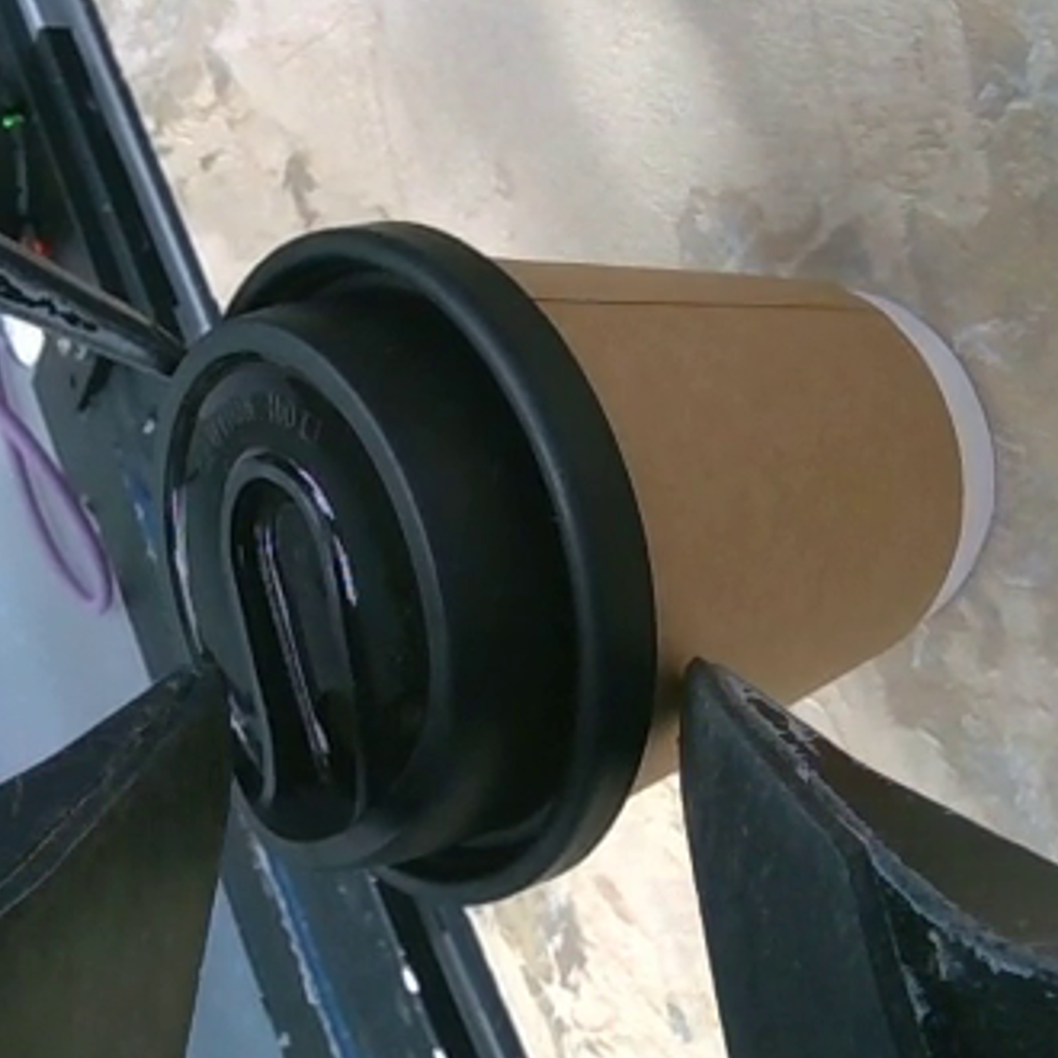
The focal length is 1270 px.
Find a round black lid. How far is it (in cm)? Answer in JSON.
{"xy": [405, 527], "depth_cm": 13.3}
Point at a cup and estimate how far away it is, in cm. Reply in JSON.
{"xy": [482, 495], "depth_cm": 13.5}
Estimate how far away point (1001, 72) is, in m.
0.183
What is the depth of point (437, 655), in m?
0.134
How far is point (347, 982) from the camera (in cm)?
41.4
